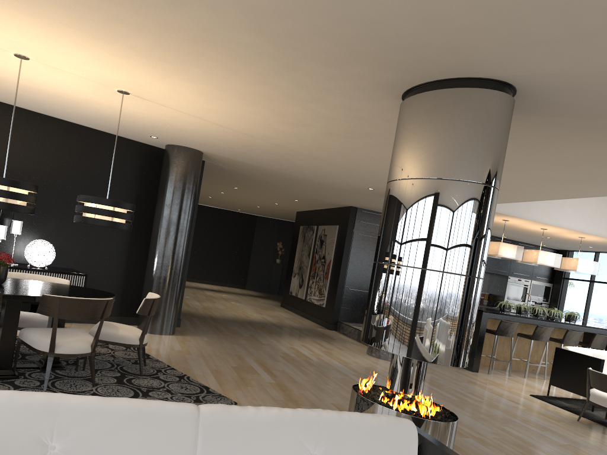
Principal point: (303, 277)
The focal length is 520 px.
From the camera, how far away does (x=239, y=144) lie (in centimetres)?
668

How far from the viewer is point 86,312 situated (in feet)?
14.4

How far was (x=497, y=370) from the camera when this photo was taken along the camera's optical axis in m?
9.55

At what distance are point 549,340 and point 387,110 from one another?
300 inches

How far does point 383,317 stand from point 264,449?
179 cm

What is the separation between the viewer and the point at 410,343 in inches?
135

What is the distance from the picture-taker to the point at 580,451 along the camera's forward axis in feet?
17.0

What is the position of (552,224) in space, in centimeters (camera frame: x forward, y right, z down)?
(922, 438, -93)

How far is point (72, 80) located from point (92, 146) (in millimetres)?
2406

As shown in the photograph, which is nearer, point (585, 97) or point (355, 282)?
point (585, 97)

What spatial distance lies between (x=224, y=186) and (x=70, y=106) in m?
5.56

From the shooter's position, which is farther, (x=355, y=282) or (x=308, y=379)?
(x=355, y=282)

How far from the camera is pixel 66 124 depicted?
7.00m

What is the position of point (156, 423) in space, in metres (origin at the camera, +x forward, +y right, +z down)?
(1.89, -0.53, 0.53)

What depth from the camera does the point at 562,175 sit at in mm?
5508

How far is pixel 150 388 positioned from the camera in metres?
4.82

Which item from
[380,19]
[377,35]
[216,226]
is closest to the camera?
[380,19]

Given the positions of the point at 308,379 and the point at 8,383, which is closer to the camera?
the point at 8,383

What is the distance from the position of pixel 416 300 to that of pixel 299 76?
6.04ft

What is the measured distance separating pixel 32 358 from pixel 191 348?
2209 mm

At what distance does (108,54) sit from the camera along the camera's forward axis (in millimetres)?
4041

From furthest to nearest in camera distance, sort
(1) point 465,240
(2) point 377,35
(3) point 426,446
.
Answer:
(1) point 465,240, (2) point 377,35, (3) point 426,446

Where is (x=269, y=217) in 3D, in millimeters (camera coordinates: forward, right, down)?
(19054, -1241, -2182)
